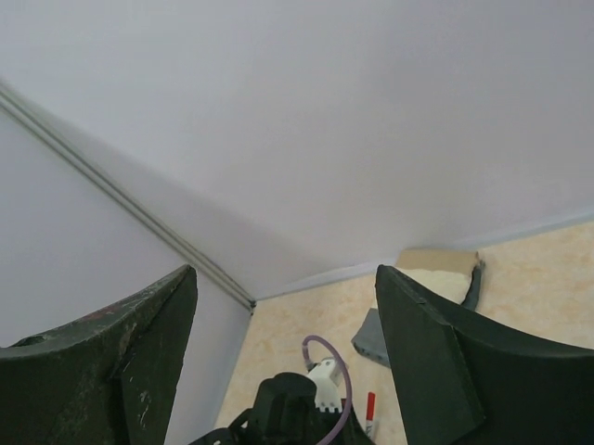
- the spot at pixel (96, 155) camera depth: 35.1 inches.
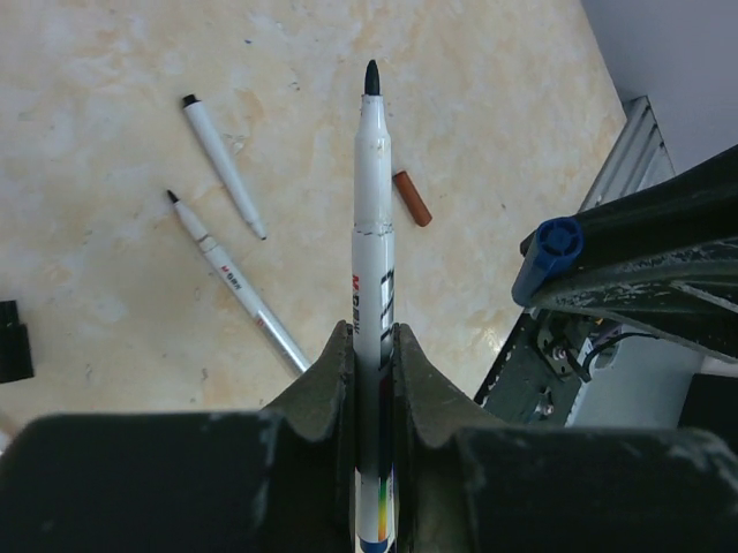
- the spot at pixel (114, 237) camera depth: 8.5 inches.
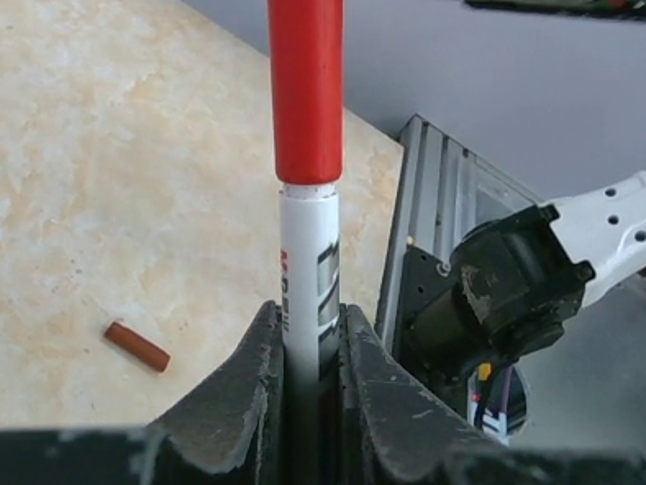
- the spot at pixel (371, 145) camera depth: 26.1 inches.
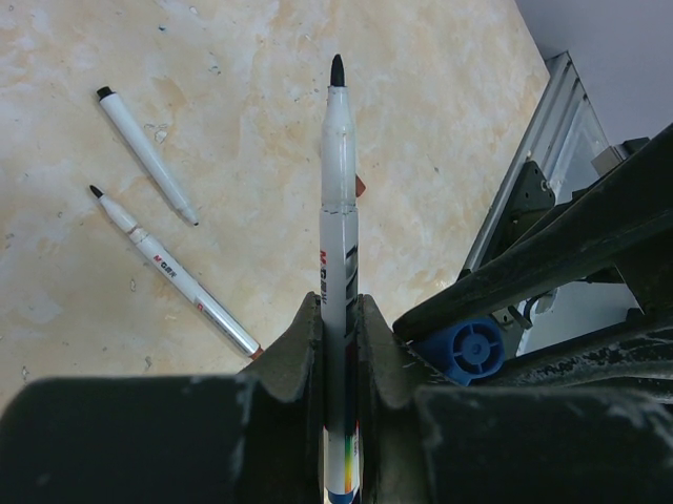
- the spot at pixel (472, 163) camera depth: 16.6 inches.
